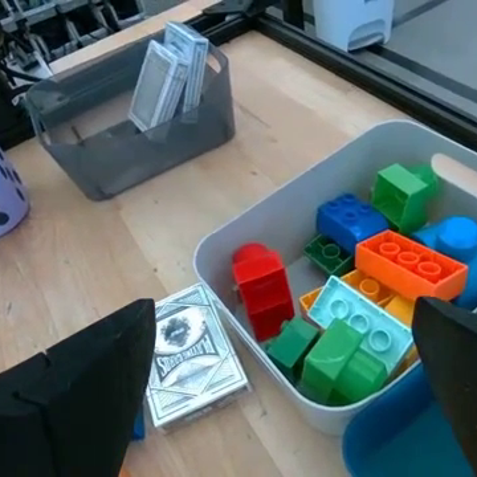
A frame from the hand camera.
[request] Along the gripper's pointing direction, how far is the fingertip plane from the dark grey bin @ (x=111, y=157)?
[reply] It's 31cm.
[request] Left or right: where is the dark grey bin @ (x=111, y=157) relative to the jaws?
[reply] My answer: left.
